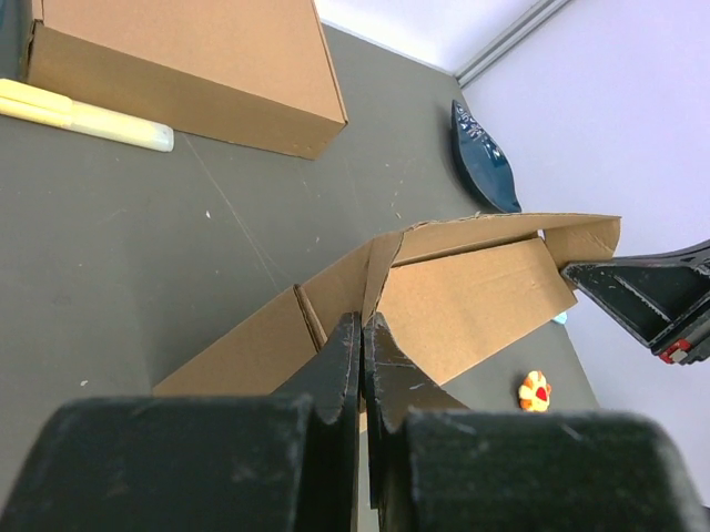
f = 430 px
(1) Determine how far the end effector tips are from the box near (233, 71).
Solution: 30.1 cm
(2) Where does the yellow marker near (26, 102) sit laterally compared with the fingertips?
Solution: Left by 22.8 cm
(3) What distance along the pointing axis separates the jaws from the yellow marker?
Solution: 18.7 cm
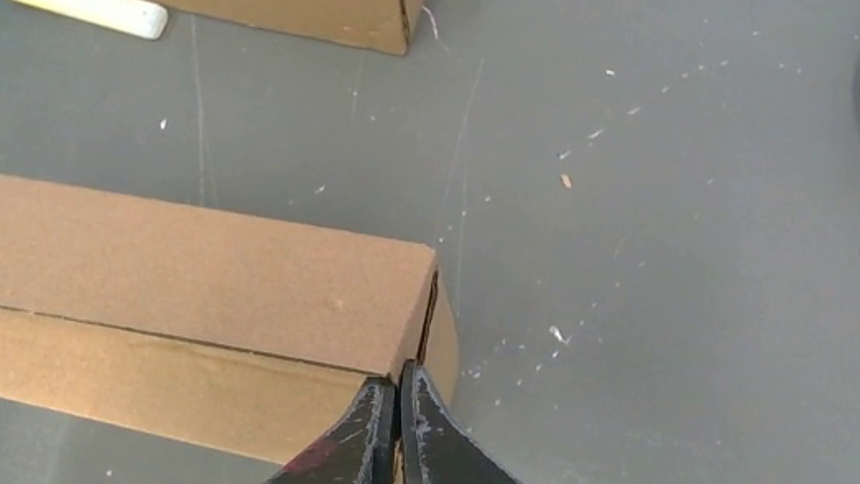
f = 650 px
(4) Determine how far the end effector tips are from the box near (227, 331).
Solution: 4.9 cm
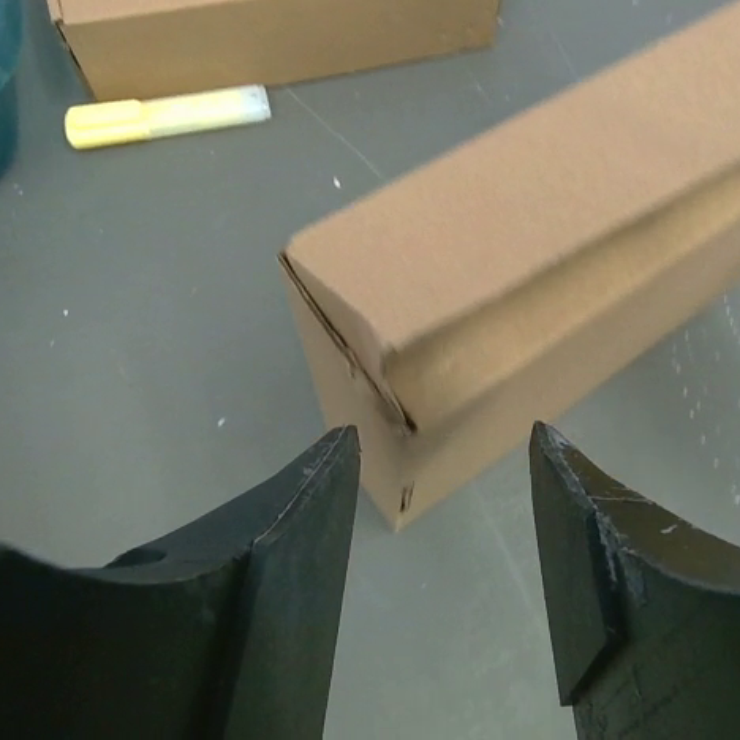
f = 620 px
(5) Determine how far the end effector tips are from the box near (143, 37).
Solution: 32.3 cm
